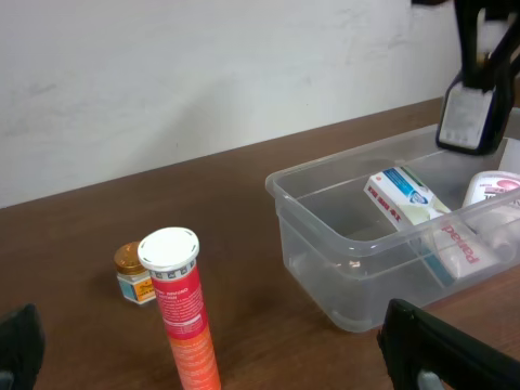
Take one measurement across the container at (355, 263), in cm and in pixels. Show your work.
Real span: about 16.0 cm
Opposite edges: (405, 134), (453, 293)
Span in pixels = sqrt((453 - 405)^2 + (293 - 134)^2) = 166 px
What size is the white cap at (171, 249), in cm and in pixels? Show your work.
Real span: about 3.3 cm
Opposite edges: (138, 249), (198, 249)
Span in pixels = 198 - 138 = 60 px
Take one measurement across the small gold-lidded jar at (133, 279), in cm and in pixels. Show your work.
Real span: about 6.0 cm
Opposite edges: (123, 246), (142, 304)
Span in pixels = sqrt((142 - 123)^2 + (304 - 246)^2) = 61 px
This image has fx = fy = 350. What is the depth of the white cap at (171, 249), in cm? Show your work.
Distance from the camera = focal length * real span / span in pixels = 350 * 3.3 / 60 = 19.2 cm
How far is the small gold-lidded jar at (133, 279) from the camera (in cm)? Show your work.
Distance from the camera = focal length * real span / span in pixels = 350 * 6.0 / 61 = 34.4 cm
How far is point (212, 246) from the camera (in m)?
0.414
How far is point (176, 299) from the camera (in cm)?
18.3
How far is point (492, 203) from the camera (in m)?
0.256
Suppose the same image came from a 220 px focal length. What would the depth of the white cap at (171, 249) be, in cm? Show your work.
Distance from the camera = focal length * real span / span in pixels = 220 * 3.3 / 60 = 12.1 cm
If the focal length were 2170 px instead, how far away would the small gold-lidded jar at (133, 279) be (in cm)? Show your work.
Distance from the camera = focal length * real span / span in pixels = 2170 * 6.0 / 61 = 213.4 cm
